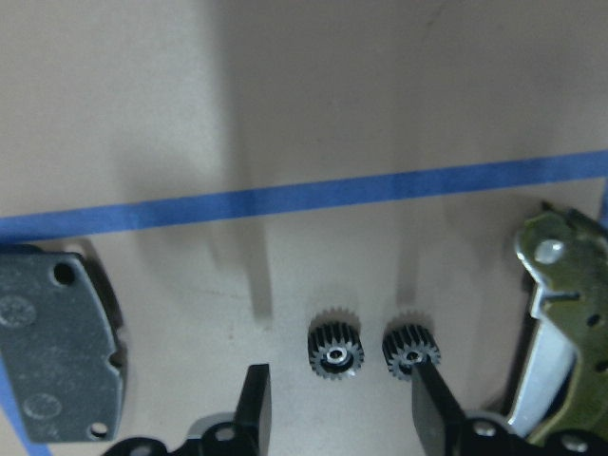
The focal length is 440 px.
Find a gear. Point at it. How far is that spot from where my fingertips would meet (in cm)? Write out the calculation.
Where the fingertips would meet: pixel (340, 387), depth ≈ 16.0 cm
Gear: pixel (334, 344), depth ≈ 17.1 cm
Forward = object depth - fingertip depth = 17.1 - 16.0 = 1.1 cm
Right of the fingertips ≈ -0.1 cm
Down from the fingertips ≈ -1.3 cm
Distance = √(forward² + right² + down²) = √(1.1² + (-0.1)² + (-1.3)²) = 1.7 cm
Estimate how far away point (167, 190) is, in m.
0.147
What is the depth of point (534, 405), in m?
0.189
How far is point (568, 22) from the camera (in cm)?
13.2
